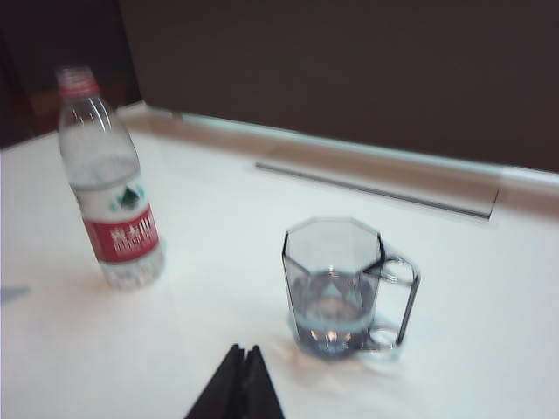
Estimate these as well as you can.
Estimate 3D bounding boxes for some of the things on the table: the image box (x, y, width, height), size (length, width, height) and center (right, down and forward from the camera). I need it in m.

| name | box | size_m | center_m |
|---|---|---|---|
| clear glass mug | [282, 217, 138, 141] | [0.173, 0.092, 0.101] | [0.086, 0.060, 0.350] |

